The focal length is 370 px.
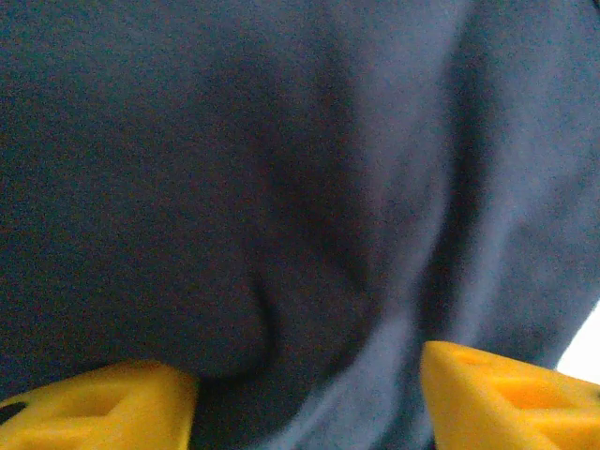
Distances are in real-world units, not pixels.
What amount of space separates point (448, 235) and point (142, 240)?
0.286ft

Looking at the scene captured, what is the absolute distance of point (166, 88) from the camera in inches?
2.80

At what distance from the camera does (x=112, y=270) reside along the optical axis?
0.072 m

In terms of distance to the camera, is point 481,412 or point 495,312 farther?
point 495,312

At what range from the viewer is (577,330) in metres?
0.135

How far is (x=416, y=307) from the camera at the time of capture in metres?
0.114

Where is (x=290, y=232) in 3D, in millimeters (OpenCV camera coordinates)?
(-3, 2, 96)

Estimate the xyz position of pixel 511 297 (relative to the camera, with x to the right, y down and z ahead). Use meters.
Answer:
(0.072, 0.025, 0.125)

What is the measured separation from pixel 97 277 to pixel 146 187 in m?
0.020

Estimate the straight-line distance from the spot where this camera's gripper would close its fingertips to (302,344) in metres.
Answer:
0.008

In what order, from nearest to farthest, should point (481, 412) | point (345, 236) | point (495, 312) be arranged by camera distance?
1. point (481, 412)
2. point (345, 236)
3. point (495, 312)

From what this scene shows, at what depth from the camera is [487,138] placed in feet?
0.333

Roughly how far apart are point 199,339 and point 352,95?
0.067 m

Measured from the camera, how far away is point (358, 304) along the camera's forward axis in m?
0.106

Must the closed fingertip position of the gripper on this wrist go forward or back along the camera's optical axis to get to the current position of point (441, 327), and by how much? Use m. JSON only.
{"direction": "forward", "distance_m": 0.022}

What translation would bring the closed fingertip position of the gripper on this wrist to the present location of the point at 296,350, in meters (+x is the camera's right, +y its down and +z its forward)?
(-0.004, 0.000, 0.007)

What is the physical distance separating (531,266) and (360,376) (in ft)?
0.231

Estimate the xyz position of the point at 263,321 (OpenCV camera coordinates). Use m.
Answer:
(-0.010, 0.025, 0.096)

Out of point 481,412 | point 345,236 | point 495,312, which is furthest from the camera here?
point 495,312

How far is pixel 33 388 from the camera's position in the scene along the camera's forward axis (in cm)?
7.4

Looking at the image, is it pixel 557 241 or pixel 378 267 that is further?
pixel 557 241

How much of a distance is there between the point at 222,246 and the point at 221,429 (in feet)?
0.175

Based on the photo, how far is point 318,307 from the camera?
10.1 centimetres

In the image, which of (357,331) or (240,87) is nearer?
(240,87)

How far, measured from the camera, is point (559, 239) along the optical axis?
0.127 meters

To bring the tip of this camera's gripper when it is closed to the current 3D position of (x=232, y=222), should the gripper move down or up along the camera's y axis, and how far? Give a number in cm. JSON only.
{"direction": "up", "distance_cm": 3.5}
